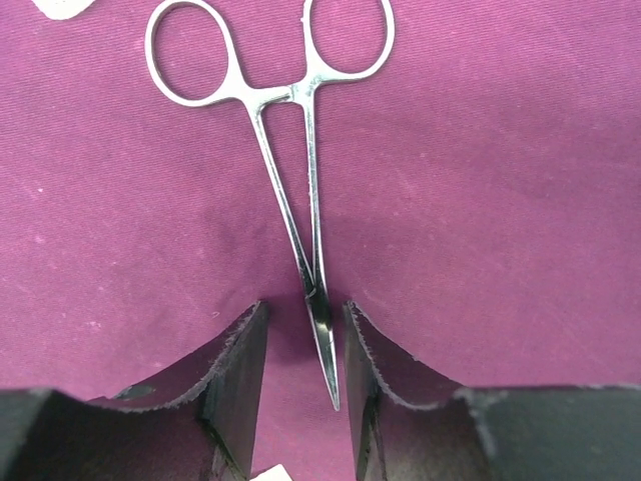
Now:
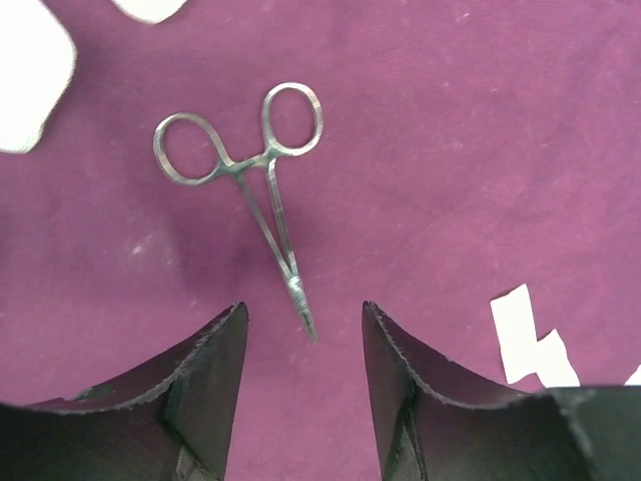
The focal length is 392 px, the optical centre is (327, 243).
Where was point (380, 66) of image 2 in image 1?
out of view
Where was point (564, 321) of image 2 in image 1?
out of view
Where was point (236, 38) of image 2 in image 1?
out of view
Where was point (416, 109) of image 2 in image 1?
[24, 293]
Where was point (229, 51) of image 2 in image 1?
out of view
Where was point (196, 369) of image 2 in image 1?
on the gripper
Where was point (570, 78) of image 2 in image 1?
[222, 234]
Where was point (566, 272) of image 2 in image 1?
[340, 453]
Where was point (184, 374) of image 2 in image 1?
on the gripper
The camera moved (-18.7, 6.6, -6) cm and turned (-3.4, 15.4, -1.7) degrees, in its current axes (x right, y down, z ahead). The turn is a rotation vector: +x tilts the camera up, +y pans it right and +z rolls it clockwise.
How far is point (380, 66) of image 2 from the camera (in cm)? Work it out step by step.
Same point in image 1: out of view, so can't triangulate
Depth: about 15.9 cm
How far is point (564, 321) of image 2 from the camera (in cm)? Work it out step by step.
Same point in image 1: out of view, so can't triangulate
Depth: about 25.0 cm
